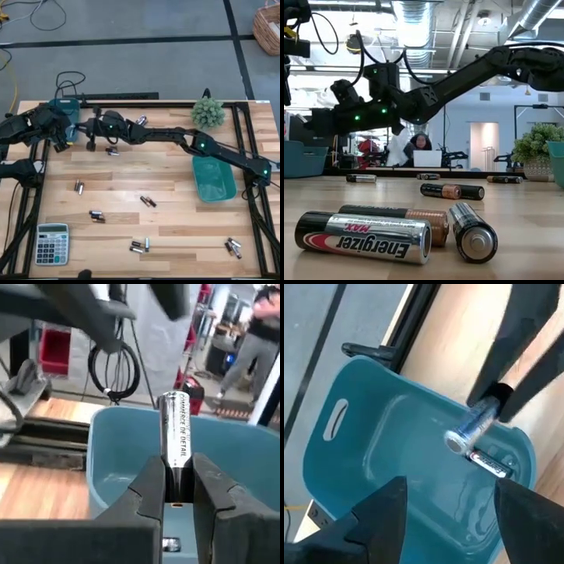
| forward gripper travel left to the bin located at (439, 479) (mm) | 167 |
